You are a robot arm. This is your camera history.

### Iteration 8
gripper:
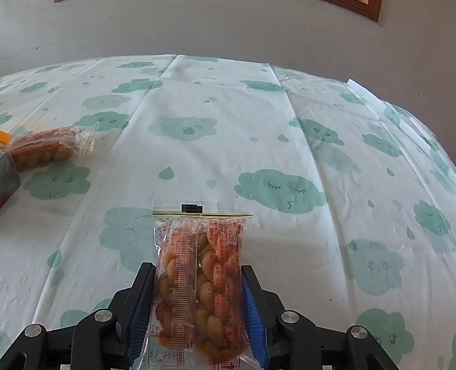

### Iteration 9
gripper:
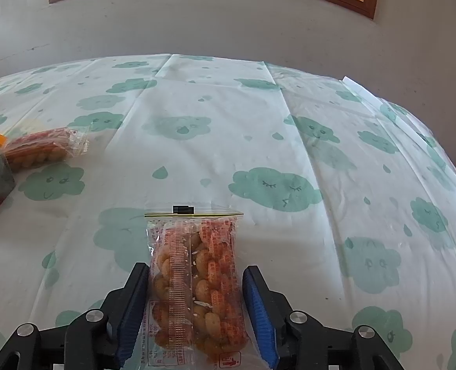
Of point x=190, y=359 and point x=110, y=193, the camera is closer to point x=190, y=359.
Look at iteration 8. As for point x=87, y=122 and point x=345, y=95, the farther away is point x=345, y=95.
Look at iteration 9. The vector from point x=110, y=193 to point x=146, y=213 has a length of 1.3 inches.
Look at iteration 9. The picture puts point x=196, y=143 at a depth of 8.2 inches.
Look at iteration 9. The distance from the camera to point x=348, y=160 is 8.9 inches.
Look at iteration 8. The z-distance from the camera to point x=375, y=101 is 14.8 inches.
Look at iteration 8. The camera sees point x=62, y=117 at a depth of 9.1 inches.
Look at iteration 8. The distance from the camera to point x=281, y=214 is 6.4 inches.
